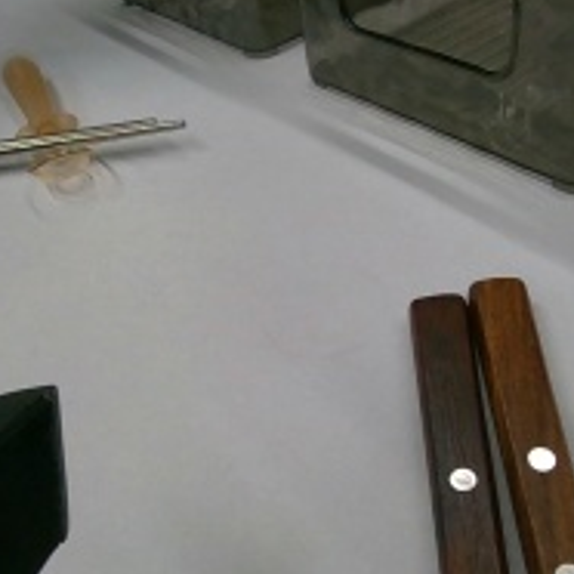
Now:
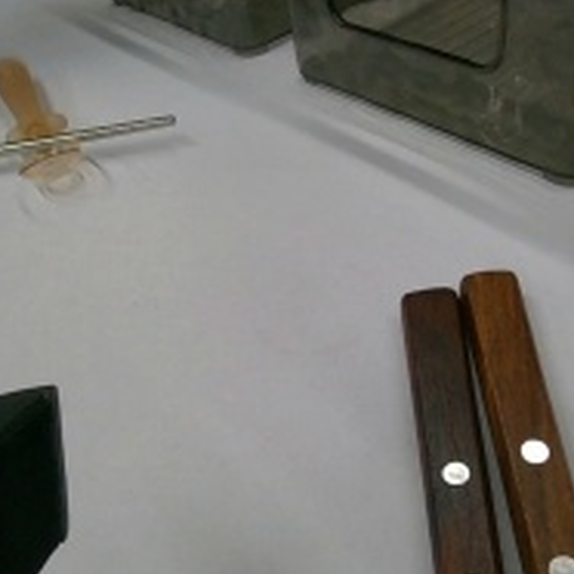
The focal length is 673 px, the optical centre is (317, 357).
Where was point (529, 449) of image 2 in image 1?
[535, 456]
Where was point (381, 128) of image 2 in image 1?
[390, 132]
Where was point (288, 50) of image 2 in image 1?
[298, 54]
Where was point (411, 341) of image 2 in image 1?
[420, 346]
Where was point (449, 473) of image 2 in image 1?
[455, 479]
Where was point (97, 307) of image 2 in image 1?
[105, 306]
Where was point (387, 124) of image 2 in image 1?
[396, 129]
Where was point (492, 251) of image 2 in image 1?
[500, 258]
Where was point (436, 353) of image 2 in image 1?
[444, 359]
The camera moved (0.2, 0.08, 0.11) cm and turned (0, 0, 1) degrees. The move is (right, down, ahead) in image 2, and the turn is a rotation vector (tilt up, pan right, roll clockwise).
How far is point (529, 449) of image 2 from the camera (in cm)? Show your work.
Match in image 1: (535, 456)
Lens distortion: small
Corrected for the turn = (535, 456) rotated by (0, 0, -1) degrees = (537, 452)
Parallax in x = 537 − 529 = 8 px, too small to triangulate
Depth ≈ 14.6 cm
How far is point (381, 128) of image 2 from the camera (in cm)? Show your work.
Match in image 1: (390, 132)
Lens distortion: small
Corrected for the turn = (390, 132) rotated by (0, 0, -1) degrees = (386, 131)
Parallax in x = 386 − 381 = 5 px, too small to triangulate
Depth ≈ 26.2 cm
